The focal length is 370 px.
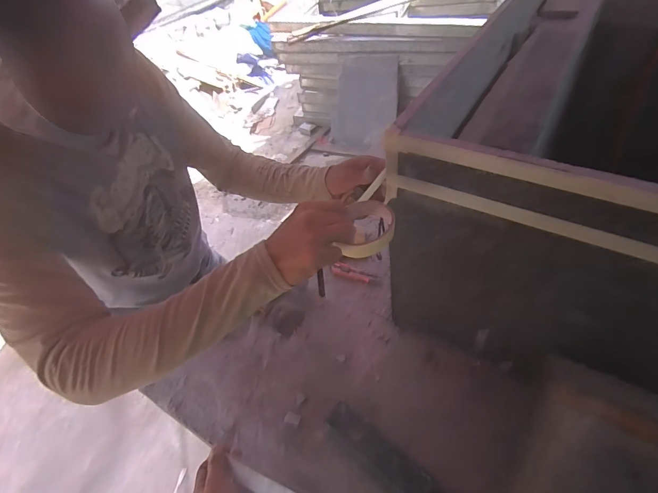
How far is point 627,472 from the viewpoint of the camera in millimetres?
457

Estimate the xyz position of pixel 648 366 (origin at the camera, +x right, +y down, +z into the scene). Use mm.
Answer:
(473, 178, 503)

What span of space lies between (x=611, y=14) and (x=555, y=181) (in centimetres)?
139.0

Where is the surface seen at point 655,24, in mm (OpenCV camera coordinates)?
(1156, -788, 1202)

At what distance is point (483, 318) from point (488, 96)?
1.657 feet

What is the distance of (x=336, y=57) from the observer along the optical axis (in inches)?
101.05

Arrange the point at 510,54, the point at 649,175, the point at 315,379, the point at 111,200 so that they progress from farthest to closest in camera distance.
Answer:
1. the point at 649,175
2. the point at 510,54
3. the point at 315,379
4. the point at 111,200

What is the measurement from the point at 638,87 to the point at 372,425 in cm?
160.1

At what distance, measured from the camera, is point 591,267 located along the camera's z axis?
0.462 m

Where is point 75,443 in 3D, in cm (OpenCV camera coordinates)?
(-97.8, 77.2, 155.9)

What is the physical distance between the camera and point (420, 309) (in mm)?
735

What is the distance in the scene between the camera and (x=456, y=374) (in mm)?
749

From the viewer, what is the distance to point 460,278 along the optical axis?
60.9 centimetres

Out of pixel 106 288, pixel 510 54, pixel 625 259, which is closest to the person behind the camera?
pixel 625 259

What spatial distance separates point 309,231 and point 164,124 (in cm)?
42.1

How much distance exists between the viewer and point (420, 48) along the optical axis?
2346 mm

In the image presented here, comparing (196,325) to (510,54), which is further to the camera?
(510,54)

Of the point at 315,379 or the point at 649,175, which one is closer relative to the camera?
the point at 315,379

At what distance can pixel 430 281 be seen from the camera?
65.0 cm

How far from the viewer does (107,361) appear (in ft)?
1.491

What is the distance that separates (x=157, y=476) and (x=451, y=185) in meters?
1.539

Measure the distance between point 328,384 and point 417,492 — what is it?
261mm

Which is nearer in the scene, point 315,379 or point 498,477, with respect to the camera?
point 498,477
